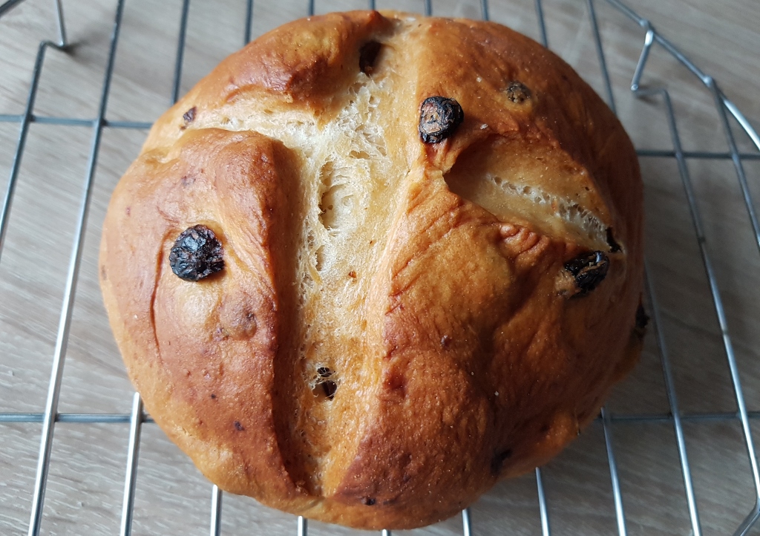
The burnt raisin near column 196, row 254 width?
0.012 metres.

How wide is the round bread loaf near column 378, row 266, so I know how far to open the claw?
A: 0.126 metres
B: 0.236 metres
A

